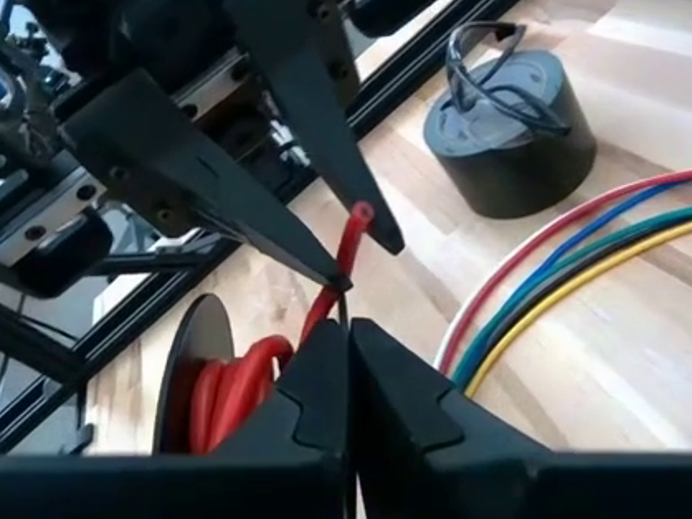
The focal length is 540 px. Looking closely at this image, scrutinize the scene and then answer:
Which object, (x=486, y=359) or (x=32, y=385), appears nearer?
(x=486, y=359)

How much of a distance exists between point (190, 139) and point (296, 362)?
81 millimetres

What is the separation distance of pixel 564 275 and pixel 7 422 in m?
0.71

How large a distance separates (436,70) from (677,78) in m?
0.26

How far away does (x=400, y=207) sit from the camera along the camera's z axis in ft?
1.66

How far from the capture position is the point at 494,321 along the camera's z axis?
1.205ft

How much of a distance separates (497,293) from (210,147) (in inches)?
11.45

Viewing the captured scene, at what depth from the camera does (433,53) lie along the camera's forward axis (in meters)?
0.60

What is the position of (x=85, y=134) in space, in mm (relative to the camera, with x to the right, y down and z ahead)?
(-68, -33, 133)

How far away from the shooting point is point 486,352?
0.36 meters

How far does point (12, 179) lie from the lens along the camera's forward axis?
153 mm

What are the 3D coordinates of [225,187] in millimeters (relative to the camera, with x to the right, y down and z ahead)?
(-32, -19, 137)

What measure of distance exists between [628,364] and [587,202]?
0.12 metres

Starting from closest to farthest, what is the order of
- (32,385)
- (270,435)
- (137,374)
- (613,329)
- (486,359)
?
(270,435) < (613,329) < (486,359) < (137,374) < (32,385)

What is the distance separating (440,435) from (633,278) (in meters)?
0.32

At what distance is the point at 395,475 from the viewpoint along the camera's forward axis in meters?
0.07

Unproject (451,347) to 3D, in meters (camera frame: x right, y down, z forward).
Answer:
(0.072, 0.061, 0.379)

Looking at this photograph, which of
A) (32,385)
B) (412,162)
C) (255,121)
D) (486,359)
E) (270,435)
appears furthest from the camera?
(32,385)

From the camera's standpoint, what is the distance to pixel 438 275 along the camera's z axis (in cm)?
43.0

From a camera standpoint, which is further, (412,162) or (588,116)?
(412,162)

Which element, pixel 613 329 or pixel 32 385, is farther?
pixel 32 385

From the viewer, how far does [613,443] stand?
290 mm

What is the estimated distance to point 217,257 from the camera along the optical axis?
639mm
